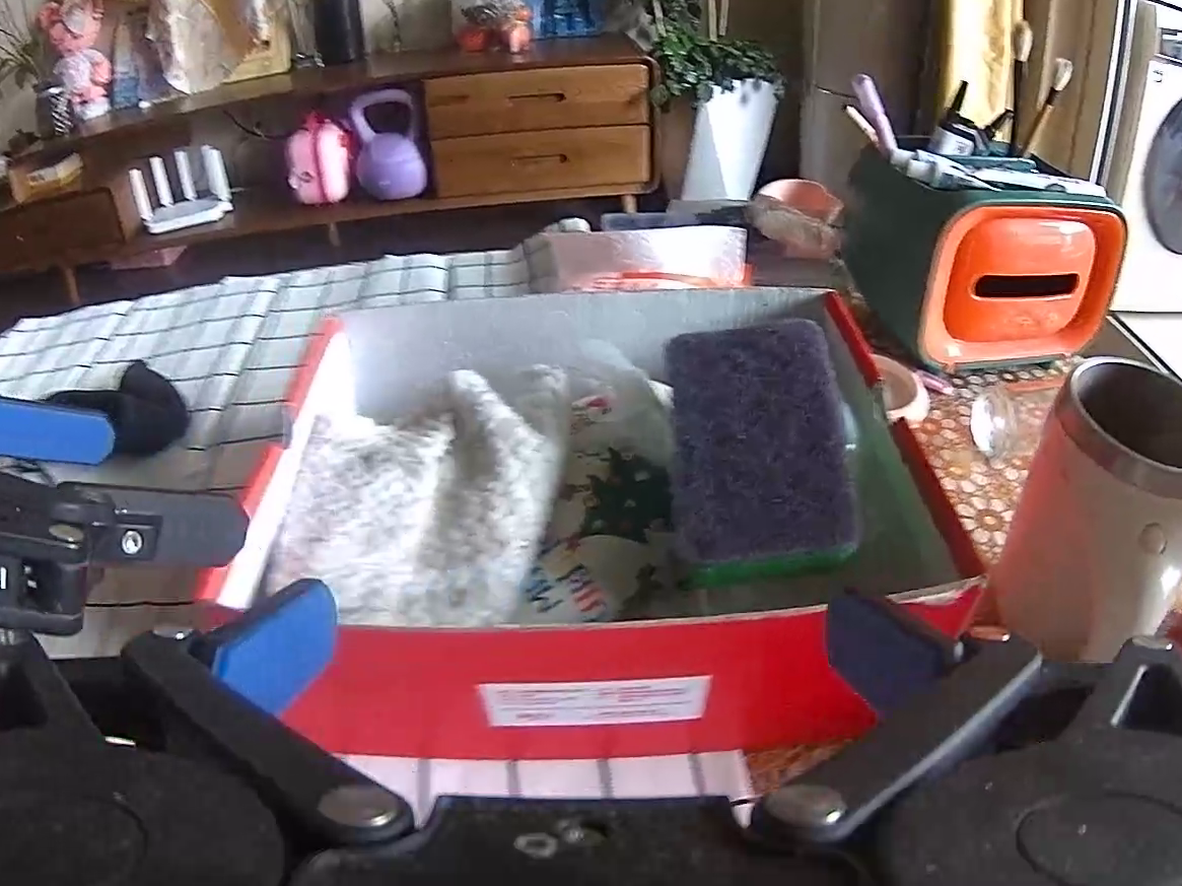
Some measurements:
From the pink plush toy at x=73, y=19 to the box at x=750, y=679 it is 2221 mm.
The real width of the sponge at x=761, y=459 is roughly 67 mm.
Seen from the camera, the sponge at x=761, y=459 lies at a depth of 283 mm.
